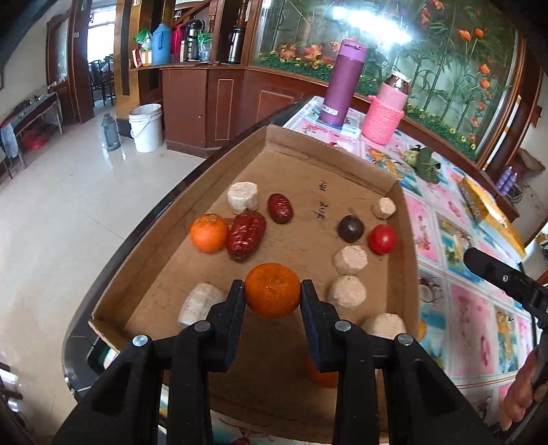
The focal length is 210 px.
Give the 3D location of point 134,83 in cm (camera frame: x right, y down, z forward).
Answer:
(-120.8, -128.6, 119.0)

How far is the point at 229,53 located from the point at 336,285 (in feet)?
5.354

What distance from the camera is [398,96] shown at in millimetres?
326

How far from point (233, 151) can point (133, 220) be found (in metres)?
1.153

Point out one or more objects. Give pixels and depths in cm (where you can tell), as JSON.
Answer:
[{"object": "blue thermos jug", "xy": [160, 45]}, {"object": "white plastic bucket", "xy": [146, 127], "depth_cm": 132.2}, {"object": "large flower-and-bamboo mural", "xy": [427, 61]}]

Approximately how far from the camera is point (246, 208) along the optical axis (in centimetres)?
19.1

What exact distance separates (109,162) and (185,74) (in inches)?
40.01

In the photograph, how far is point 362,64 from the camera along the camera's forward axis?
319mm

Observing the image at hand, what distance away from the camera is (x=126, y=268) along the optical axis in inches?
4.48

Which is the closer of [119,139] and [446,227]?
[446,227]

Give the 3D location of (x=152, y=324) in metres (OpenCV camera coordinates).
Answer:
(-0.087, 0.068, 0.122)

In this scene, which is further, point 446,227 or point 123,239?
point 123,239

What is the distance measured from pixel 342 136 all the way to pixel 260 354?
1.414 feet

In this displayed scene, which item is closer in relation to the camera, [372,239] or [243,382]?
[243,382]

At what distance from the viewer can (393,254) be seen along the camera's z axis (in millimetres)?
196

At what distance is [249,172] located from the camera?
24.9cm

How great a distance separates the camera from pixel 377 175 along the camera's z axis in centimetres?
26.0

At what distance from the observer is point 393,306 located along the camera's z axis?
0.157 meters
